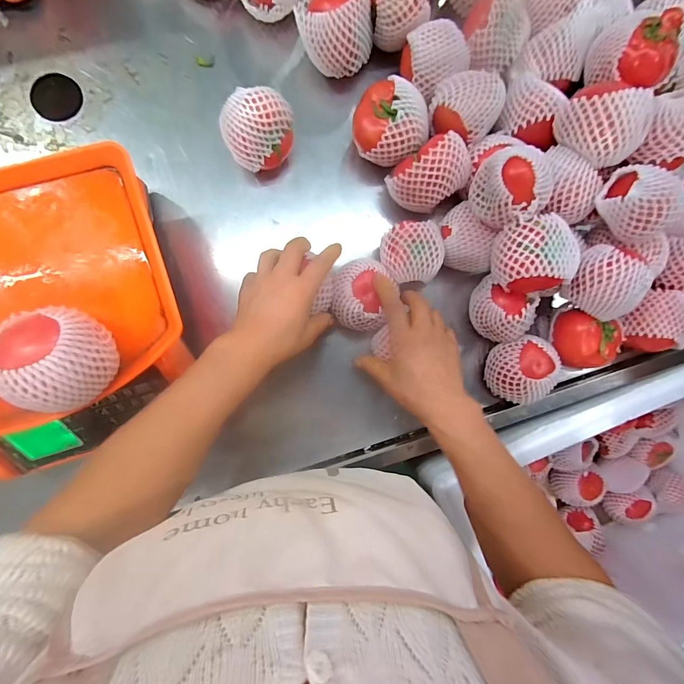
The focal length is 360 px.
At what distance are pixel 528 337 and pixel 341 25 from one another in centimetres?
41.1

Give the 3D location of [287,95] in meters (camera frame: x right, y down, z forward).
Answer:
(-0.069, -0.315, 0.459)

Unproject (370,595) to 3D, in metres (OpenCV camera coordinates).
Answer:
(0.016, 0.137, 0.194)

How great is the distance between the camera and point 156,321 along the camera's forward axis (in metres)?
0.335

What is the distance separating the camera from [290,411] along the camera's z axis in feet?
1.645

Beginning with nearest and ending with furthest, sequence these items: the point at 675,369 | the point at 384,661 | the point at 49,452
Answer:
1. the point at 384,661
2. the point at 49,452
3. the point at 675,369

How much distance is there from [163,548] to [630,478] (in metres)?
0.774

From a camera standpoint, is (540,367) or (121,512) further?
(540,367)

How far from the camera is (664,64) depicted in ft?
1.268

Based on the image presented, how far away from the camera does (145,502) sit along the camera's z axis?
0.296 metres

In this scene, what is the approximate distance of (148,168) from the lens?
0.445m

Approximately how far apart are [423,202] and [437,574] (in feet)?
1.219

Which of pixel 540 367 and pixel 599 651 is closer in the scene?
pixel 599 651

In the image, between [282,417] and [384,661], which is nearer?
[384,661]

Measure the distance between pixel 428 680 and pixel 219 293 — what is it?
41.2cm

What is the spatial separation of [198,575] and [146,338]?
217mm

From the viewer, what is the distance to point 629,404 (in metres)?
0.470

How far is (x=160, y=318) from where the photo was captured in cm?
33.6

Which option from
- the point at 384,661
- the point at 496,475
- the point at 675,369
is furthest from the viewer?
the point at 675,369

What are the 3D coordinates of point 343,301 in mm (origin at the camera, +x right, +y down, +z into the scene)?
(2, -47, 411)

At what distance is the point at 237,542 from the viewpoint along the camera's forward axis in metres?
0.212

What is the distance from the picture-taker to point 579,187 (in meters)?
0.387
